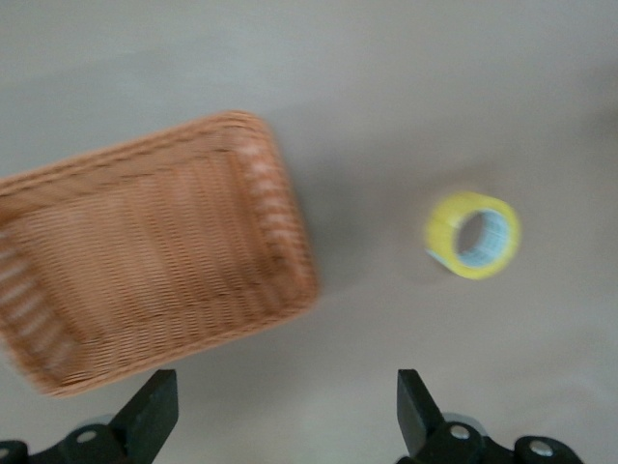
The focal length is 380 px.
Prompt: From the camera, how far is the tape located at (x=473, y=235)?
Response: Approx. 49.7 centimetres

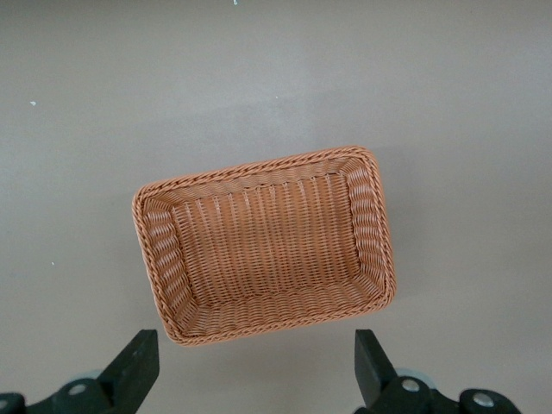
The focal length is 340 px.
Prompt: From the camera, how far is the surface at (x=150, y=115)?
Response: Approx. 46.5 centimetres

